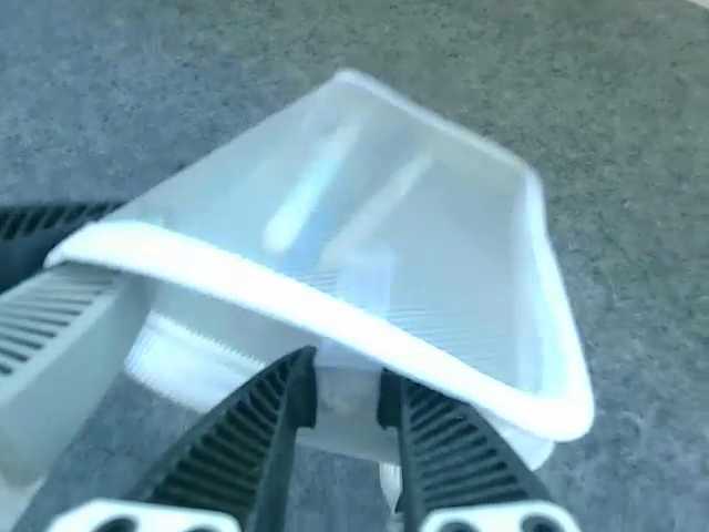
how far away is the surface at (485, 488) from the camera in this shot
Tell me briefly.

Roughly 83 mm.

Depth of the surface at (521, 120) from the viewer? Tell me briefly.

It's about 330 mm away.

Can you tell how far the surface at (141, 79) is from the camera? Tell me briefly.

376 mm or so.

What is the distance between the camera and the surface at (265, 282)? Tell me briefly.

Looks like 109 mm.

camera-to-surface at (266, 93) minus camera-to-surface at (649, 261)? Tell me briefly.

It's 87 mm deeper.

